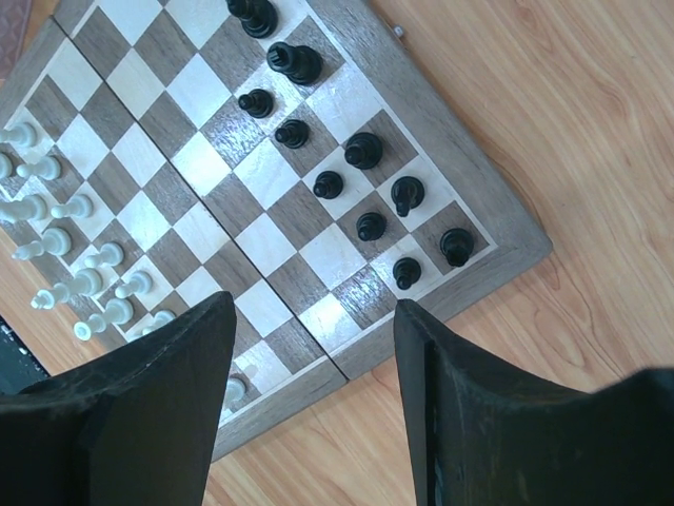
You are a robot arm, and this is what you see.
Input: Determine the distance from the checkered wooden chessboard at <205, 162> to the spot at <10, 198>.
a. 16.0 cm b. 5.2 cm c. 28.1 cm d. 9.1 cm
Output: a
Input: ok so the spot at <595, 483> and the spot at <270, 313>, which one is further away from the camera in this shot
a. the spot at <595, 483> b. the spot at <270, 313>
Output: b
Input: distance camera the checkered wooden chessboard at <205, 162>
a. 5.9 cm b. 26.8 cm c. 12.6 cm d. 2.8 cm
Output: b
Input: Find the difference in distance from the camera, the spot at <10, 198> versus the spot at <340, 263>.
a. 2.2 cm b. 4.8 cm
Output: b
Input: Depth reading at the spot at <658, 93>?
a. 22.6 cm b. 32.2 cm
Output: a
